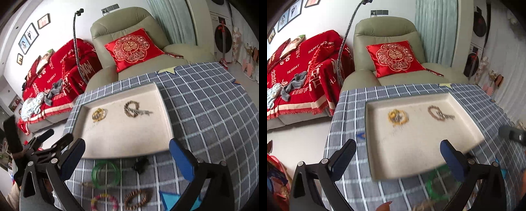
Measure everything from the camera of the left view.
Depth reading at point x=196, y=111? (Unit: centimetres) roughly 21.1 centimeters
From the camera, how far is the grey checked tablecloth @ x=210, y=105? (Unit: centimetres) roughly 20.0 centimeters
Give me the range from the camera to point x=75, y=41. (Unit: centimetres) roughly 51.3 centimeters
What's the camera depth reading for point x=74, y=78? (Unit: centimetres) roughly 75.7 centimeters
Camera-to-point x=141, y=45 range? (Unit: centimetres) roughly 68.3 centimeters
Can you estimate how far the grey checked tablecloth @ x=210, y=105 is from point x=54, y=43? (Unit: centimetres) roughly 210.6 centimeters
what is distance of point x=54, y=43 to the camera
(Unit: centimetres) roughly 109.7 centimeters
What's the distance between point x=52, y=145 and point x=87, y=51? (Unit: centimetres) roughly 141.0 centimeters
